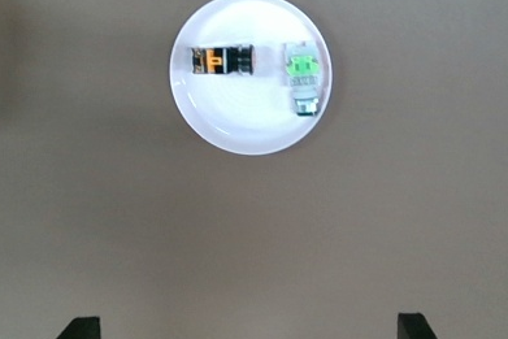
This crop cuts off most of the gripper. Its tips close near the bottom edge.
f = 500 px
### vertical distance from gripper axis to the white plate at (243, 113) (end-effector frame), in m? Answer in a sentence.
On the wrist cam picture, the white plate at (243, 113) is away from where the fingers aim, vertically, by 0.042 m up.

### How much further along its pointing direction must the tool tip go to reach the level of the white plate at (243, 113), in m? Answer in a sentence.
The approach depth from the fingertips to the white plate at (243, 113) is about 0.439 m.

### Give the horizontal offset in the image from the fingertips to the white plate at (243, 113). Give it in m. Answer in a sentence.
I need to move sideways to line up with the white plate at (243, 113), and the move is 0.031 m to the left.

